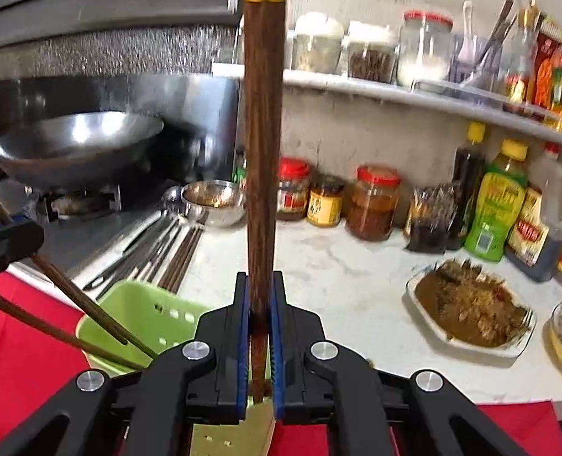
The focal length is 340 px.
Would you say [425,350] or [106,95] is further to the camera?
[106,95]

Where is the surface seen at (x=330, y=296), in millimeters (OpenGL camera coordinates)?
(72, -100, -491)

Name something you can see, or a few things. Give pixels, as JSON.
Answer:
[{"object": "green holder", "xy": [121, 319]}]

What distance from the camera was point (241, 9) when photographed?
21.05 inches

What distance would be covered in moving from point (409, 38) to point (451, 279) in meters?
0.388

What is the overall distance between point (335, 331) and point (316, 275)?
125 mm

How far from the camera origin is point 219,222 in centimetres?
61.2

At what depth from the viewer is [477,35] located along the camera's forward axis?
42.2 cm

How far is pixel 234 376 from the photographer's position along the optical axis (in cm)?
7.4

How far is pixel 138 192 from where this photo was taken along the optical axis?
26.94 inches

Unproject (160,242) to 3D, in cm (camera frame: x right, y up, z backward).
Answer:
(-20.3, -2.6, -55.2)

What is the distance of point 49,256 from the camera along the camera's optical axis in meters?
0.447

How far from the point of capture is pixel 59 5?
1.906ft

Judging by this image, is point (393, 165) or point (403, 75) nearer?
point (403, 75)

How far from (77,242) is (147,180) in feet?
0.914

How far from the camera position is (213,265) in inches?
20.57

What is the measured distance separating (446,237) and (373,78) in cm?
33.1

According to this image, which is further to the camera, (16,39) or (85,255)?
(16,39)
